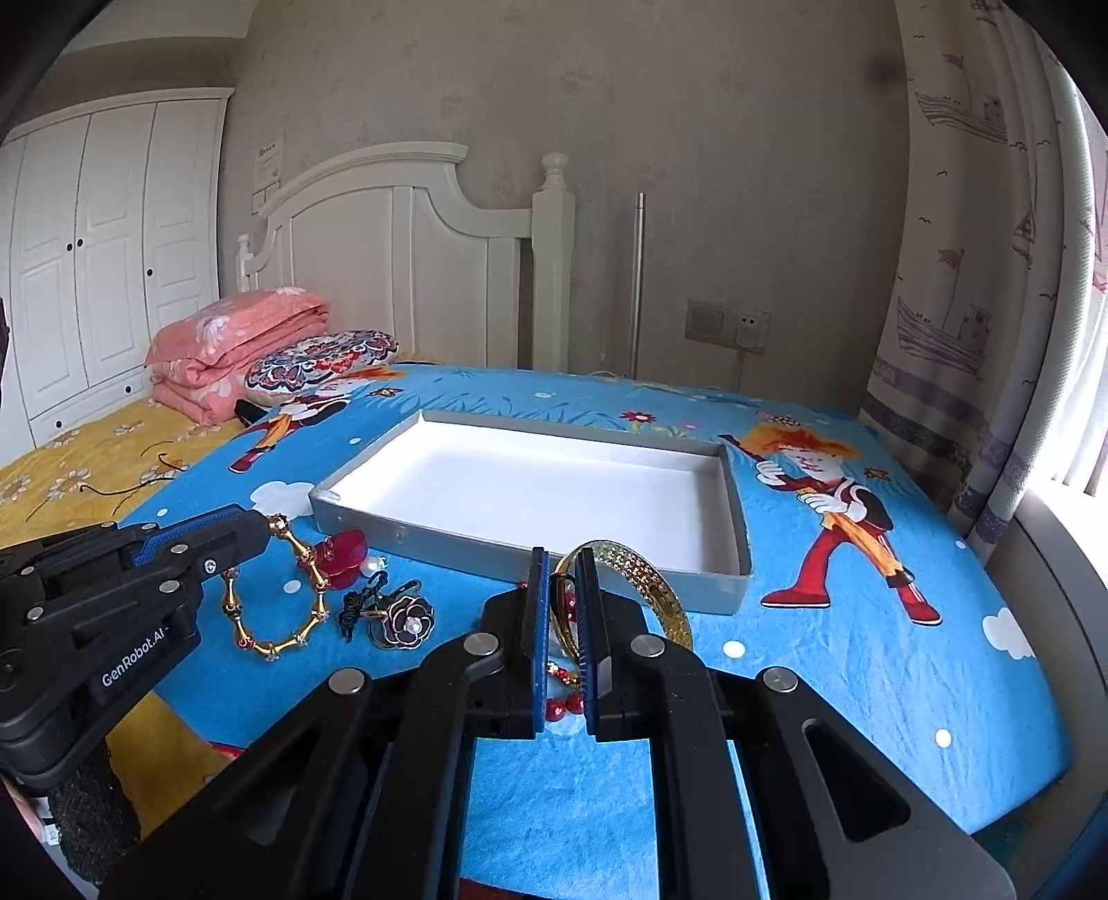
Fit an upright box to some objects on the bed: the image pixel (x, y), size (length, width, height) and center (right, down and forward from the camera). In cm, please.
1. black flower hair tie: [401, 618], [5.1, 4.6, 2.7], [-9.0, 8.5, 21.2] cm

